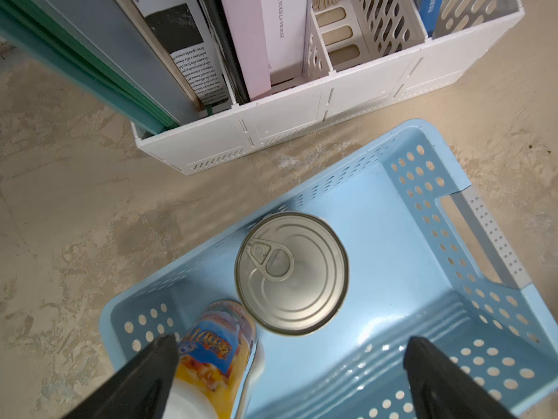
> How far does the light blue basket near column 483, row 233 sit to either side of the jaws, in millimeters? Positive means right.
145
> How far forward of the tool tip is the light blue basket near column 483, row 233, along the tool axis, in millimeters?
96
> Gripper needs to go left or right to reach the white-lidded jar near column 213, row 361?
left
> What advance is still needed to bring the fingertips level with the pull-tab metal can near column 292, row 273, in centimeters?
5.7
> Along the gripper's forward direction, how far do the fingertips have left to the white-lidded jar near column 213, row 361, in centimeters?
3.6
